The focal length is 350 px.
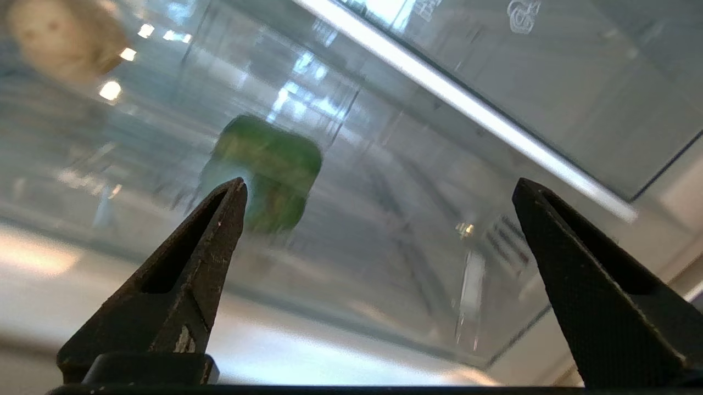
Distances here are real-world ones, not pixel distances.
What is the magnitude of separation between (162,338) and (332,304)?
0.630 ft

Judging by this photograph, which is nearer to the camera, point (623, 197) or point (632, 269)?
point (632, 269)

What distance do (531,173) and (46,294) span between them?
0.29 metres

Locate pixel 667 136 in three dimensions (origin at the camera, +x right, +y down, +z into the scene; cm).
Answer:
(20.0, -4.0, 22.6)

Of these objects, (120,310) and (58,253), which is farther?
(58,253)

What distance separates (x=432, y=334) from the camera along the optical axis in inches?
11.29

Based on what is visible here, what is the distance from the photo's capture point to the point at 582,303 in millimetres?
89

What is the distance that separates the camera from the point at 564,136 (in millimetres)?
224

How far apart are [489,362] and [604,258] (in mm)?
227

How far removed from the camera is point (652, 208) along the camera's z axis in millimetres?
235

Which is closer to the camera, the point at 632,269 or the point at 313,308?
the point at 632,269

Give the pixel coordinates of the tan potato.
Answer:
(61, 36)

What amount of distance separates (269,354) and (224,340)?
3.1 cm

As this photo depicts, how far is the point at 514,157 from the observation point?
0.24m

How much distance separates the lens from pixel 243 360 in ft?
0.74

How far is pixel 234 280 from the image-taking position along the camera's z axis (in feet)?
0.73

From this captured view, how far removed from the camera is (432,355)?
0.887 feet

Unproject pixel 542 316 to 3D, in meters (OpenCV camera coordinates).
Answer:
(0.139, 0.087, 0.263)
